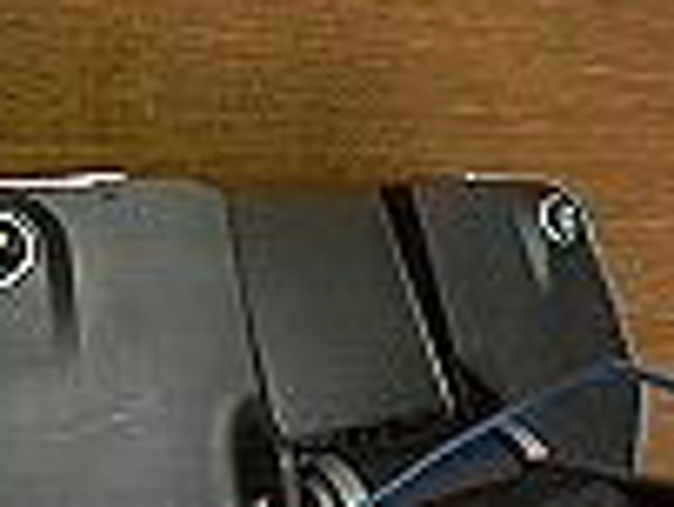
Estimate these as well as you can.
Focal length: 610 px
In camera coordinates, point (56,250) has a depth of 45.1 centimeters.
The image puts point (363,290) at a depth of 58.3 centimeters.
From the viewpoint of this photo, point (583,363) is 61.2 centimeters away.
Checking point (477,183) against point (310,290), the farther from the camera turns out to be point (477,183).
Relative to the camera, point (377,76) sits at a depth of 76.6 centimeters.
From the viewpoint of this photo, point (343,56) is 77.1 centimeters away.
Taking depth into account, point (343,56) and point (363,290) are 34.0 centimeters apart.
